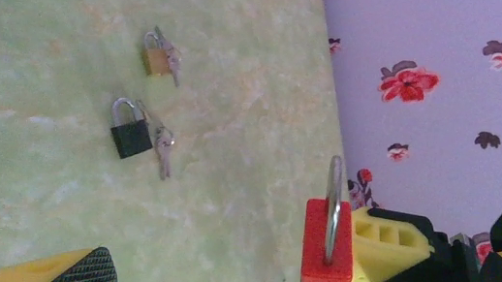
between the small brass padlock at (x=154, y=54) and the black padlock at (x=131, y=137), the one farther from the fingertips is the small brass padlock.
Since the red padlock at (x=327, y=243) won't move, the small brass padlock at (x=154, y=54) must go to the right in the image to meet it.
Judged by distance to the camera, the red padlock at (x=327, y=243) versus the black padlock at (x=131, y=137) is closer.
The way the red padlock at (x=327, y=243) must go, vertically in the frame, to land at the black padlock at (x=131, y=137) is up.
